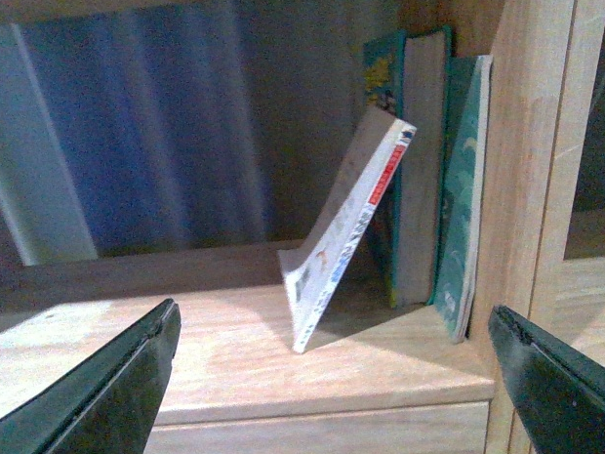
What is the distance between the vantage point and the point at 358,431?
0.981 feet

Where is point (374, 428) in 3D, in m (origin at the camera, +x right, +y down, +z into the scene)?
(0.056, 0.156, 0.298)

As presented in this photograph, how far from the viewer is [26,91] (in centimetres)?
57.2

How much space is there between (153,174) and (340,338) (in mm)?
439

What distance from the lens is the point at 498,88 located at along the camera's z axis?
0.241 metres

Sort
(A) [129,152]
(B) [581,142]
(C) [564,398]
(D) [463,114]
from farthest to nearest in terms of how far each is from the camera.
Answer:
(A) [129,152], (D) [463,114], (B) [581,142], (C) [564,398]

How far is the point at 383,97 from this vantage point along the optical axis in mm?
372

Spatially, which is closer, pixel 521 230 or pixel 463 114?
pixel 521 230

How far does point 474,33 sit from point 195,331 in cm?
34.7

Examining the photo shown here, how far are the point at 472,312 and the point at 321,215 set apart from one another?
18.3cm

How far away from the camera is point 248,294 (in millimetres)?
446

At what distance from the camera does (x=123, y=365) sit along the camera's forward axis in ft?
0.241

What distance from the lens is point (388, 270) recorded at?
15.33 inches

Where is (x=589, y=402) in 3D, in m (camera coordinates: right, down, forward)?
(0.053, 0.033, 0.071)

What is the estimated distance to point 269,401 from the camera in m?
0.291

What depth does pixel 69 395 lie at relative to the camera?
0.065m

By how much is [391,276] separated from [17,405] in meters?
0.342

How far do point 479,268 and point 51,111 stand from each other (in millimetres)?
628

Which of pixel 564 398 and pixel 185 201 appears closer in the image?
pixel 564 398

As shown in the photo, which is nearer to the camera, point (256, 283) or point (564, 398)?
point (564, 398)

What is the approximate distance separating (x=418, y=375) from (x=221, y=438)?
0.531ft

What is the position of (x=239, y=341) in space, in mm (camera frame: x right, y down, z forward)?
(-59, 107, 363)

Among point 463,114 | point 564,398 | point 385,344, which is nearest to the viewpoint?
point 564,398
